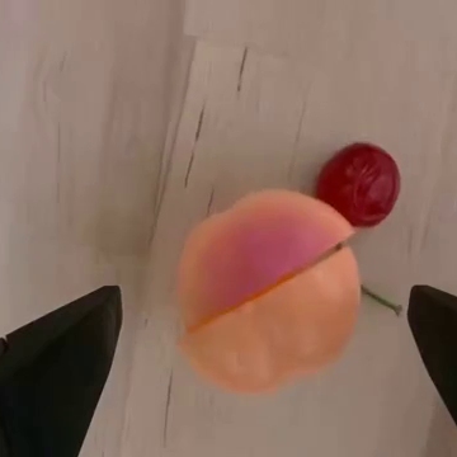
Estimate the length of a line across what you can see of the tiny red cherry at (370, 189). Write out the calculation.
True size: about 2.4 cm
Opposite edges: (331, 158), (393, 207)
Size in pixels = sqrt((393 - 331)^2 + (207 - 158)^2) = 79 px
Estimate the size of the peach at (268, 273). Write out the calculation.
True size: about 5.4 cm
Opposite edges: (264, 191), (274, 387)
Size in pixels = sqrt((274 - 264)^2 + (387 - 191)^2) = 196 px
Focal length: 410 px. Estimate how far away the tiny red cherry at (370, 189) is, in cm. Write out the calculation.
Distance = focal length * true size / size in pixels = 410 * 2.4 / 79 = 12.5 cm
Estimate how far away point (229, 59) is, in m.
0.13
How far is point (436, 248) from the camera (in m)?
0.15
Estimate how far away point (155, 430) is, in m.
0.14
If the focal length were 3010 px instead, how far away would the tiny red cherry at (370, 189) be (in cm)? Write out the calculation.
Distance = focal length * true size / size in pixels = 3010 * 2.4 / 79 = 91.4 cm
